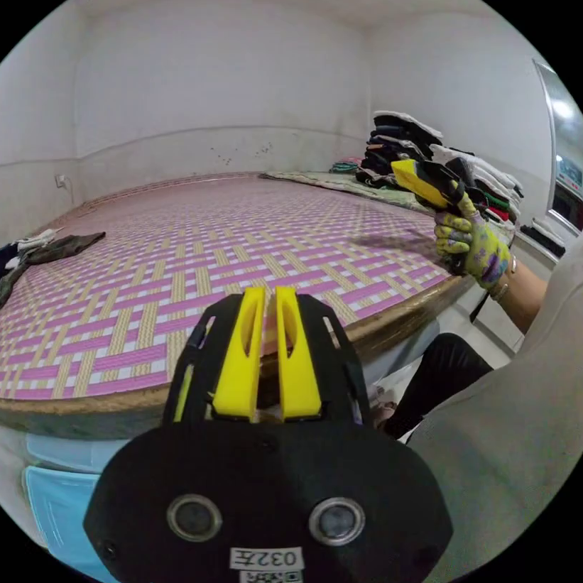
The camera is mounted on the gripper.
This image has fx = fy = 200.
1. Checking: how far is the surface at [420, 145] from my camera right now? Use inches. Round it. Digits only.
34
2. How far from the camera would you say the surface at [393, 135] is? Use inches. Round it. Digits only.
34
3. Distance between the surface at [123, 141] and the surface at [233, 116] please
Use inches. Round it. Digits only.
44
